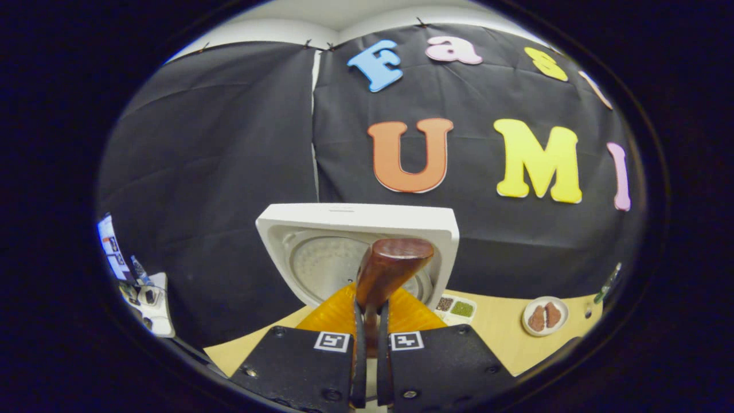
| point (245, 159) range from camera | 64.4 cm |
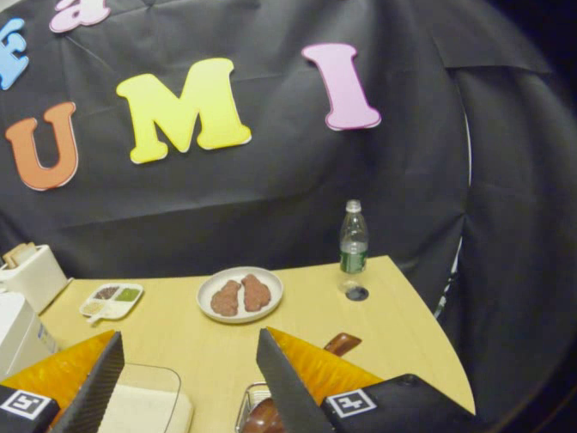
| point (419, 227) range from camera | 90.1 cm |
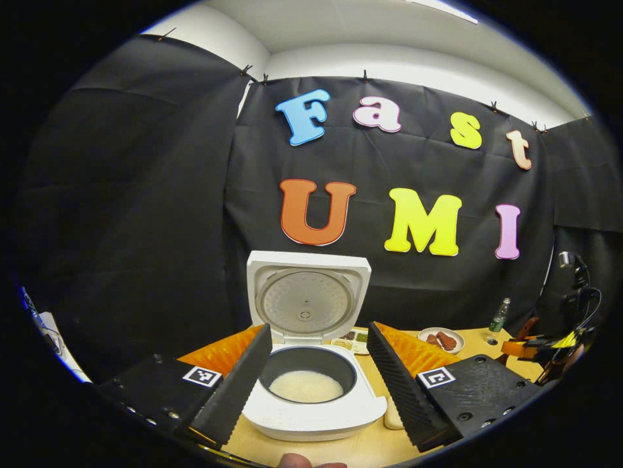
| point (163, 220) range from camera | 58.9 cm |
